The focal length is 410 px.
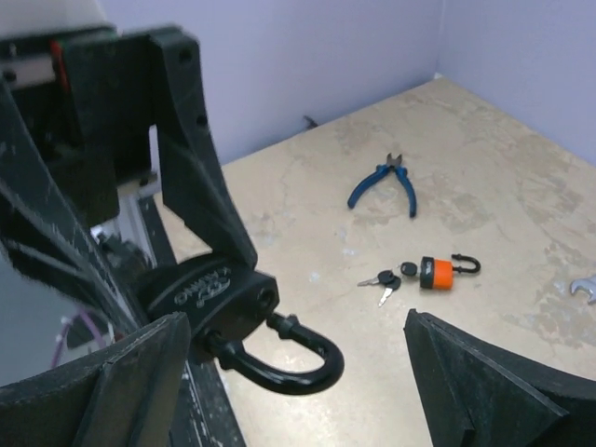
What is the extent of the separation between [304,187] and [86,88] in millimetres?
580

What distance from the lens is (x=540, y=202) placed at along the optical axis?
0.650 meters

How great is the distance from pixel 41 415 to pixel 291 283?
553mm

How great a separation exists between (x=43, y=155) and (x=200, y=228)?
8.2 centimetres

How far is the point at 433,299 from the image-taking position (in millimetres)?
561

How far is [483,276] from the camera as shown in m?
0.574

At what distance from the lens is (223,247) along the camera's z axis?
21.9 centimetres

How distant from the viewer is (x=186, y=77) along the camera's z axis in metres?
0.199

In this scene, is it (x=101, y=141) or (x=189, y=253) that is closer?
(x=101, y=141)

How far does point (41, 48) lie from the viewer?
17.0 cm

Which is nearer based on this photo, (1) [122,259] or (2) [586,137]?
(1) [122,259]

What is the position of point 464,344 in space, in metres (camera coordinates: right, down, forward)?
(0.040, 0.029, 0.097)

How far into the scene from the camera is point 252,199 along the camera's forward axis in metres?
0.748

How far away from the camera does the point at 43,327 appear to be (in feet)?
2.015

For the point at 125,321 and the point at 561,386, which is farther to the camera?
the point at 125,321

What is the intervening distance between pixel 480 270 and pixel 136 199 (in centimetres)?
63.0

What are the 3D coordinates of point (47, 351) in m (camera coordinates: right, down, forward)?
(-0.365, 0.186, 0.584)

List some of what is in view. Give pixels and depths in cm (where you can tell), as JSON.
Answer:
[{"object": "shackle", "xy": [291, 369]}, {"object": "small orange padlock", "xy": [438, 272], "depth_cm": 56.3}]
